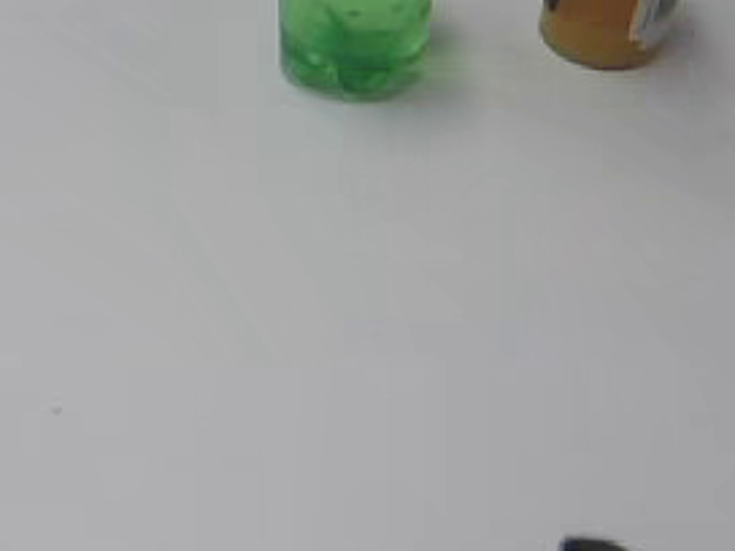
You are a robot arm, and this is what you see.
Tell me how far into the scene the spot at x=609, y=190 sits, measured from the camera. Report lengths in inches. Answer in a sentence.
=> The depth of the spot at x=609, y=190 is 20.3 inches.
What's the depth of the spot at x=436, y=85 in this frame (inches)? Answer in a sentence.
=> The estimated depth of the spot at x=436, y=85 from the camera is 21.6 inches.
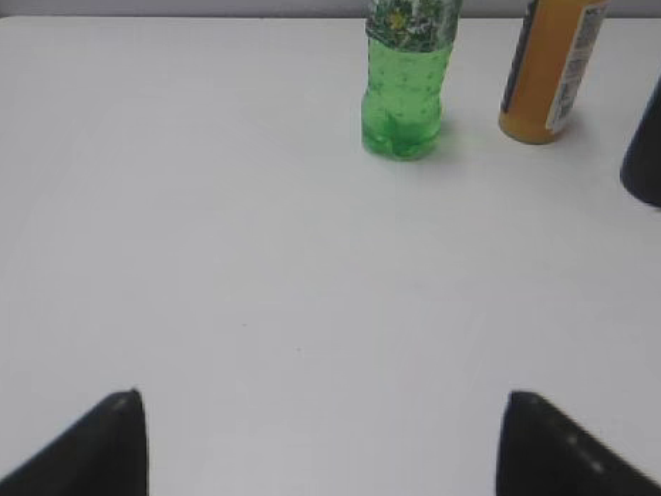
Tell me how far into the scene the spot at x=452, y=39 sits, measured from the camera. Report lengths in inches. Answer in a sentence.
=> The depth of the spot at x=452, y=39 is 19.0 inches.
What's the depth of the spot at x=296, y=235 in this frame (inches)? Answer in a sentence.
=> The estimated depth of the spot at x=296, y=235 from the camera is 18.8 inches.
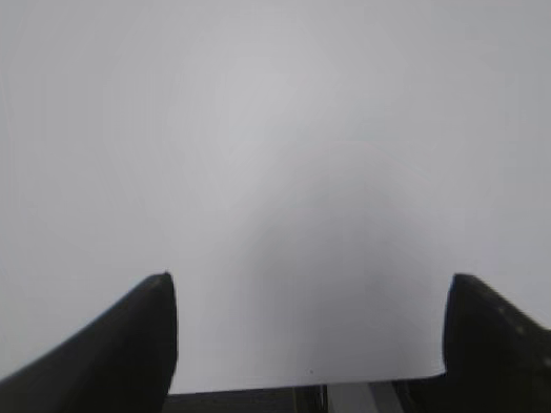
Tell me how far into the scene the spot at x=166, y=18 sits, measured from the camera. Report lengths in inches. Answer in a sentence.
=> The depth of the spot at x=166, y=18 is 12.4 inches.
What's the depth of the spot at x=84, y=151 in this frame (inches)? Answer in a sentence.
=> The estimated depth of the spot at x=84, y=151 from the camera is 12.7 inches.
